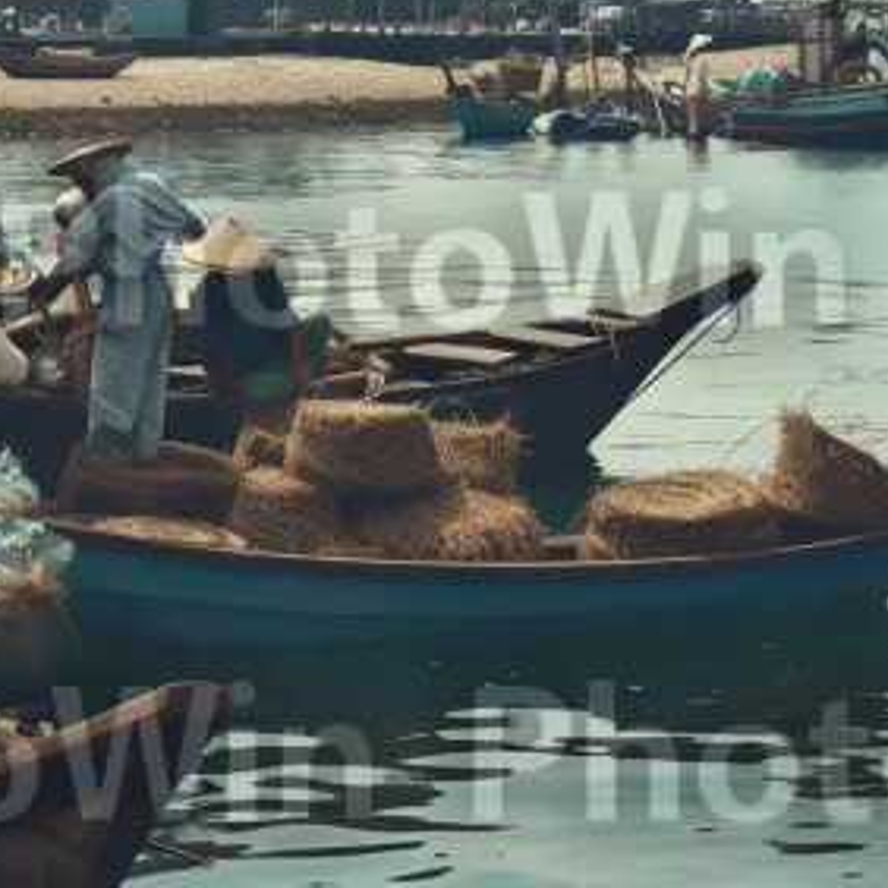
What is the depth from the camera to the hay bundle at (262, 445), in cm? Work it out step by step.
Edge pixels: (231, 450), (286, 450)
Actual size parallel to the image plane ~ 31.6 cm
Apparent size = 286 - 231 = 55 px
Focal length ~ 2580 px
Depth = focal length * actual size / apparent size = 2580 * 31.6 / 55 = 1482.3 cm
